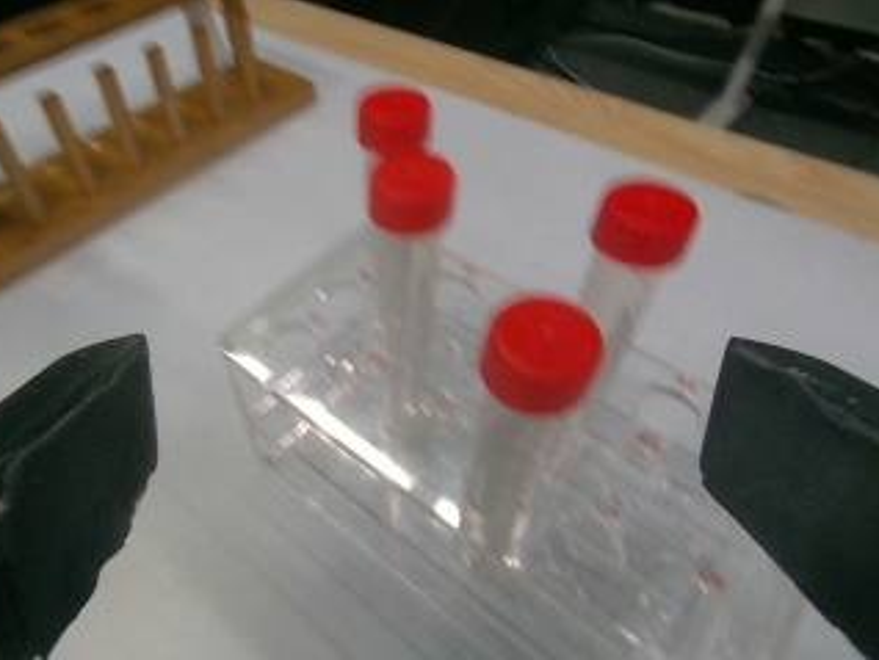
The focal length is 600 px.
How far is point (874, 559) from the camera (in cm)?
6.4
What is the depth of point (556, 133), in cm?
37.4
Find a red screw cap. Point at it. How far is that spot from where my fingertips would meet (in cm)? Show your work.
Where the fingertips would meet: pixel (413, 373), depth ≈ 11.2 cm
Red screw cap: pixel (545, 343), depth ≈ 10.5 cm
Forward = object depth − fingertip depth = 10.5 − 11.2 = -0.7 cm
Right of the fingertips ≈ 2.2 cm
Down from the fingertips ≈ -0.6 cm
Total distance = √(forward² + right² + down²) = √((-0.7)² + 2.2² + (-0.6)²) = 2.4 cm
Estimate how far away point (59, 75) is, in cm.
43.9
